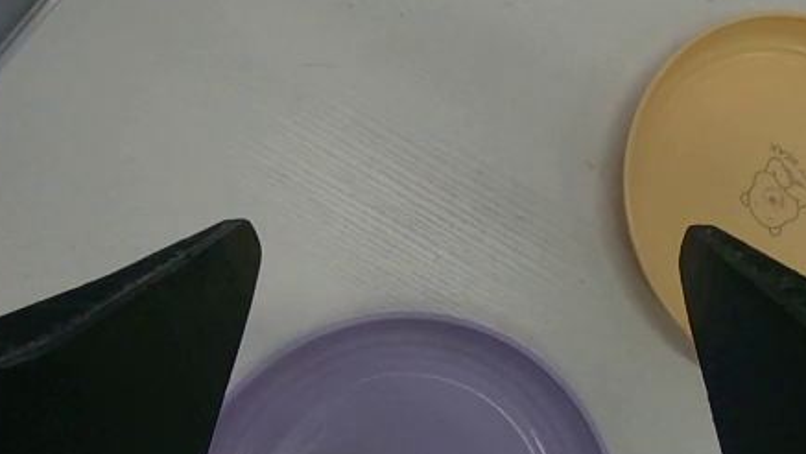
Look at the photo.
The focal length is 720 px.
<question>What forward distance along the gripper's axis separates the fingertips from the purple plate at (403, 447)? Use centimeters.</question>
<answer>2.4 cm</answer>
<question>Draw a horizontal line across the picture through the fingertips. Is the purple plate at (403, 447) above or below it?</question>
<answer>below</answer>
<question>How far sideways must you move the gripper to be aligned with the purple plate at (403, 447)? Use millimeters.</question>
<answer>left 38 mm</answer>
